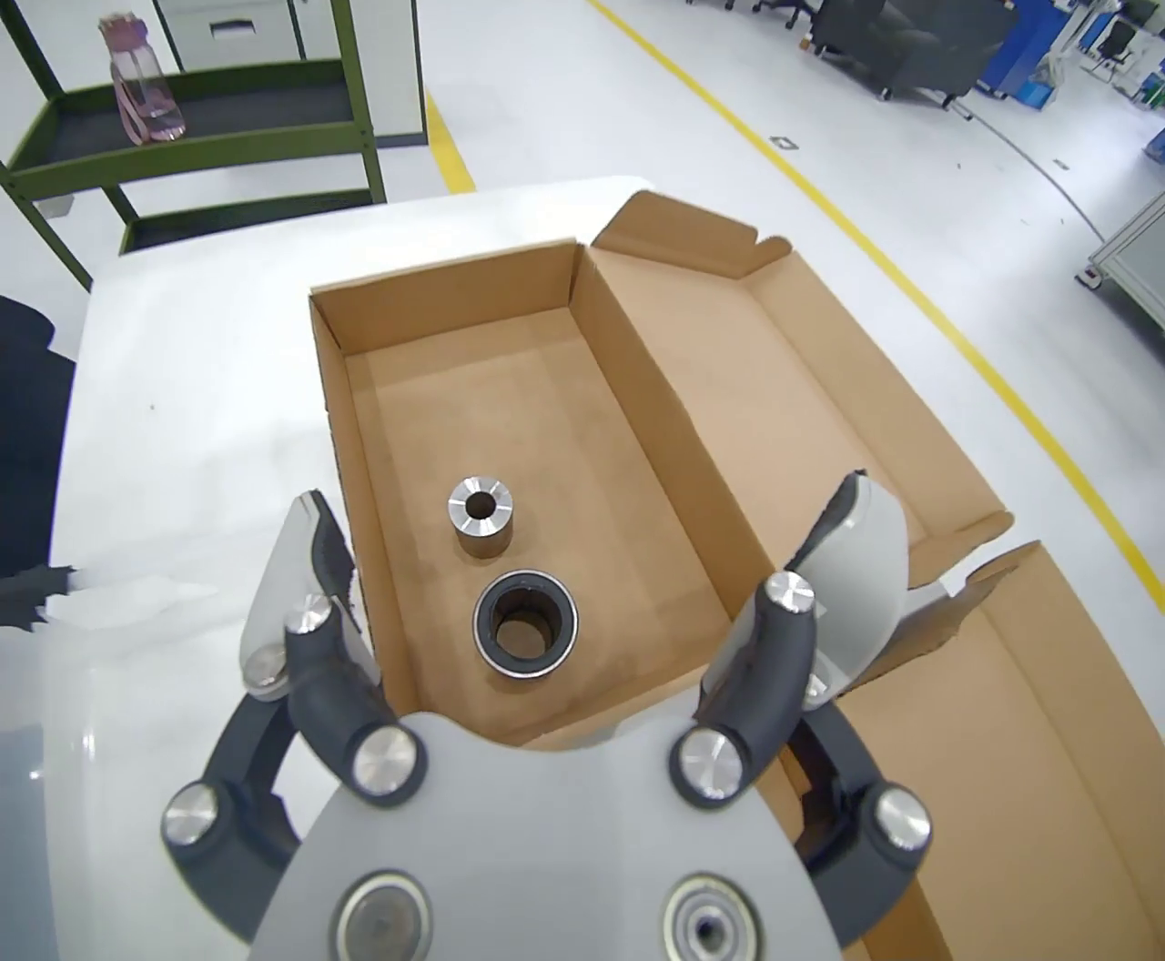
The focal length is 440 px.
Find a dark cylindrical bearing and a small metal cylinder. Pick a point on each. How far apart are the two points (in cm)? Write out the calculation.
Dark cylindrical bearing: pixel (531, 601), depth ≈ 24.0 cm
Small metal cylinder: pixel (479, 501), depth ≈ 26.4 cm
Difference across the image ≈ 6.3 cm
Depth difference = 26.4 - 24.0 = 2.4 cm
Straight-line distance = √(difference across the image² + depth difference²) = √(6.3² + 2.4²) = 6.7 cm
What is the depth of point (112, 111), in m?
0.806
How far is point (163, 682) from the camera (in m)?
0.245
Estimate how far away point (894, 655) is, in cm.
21.1
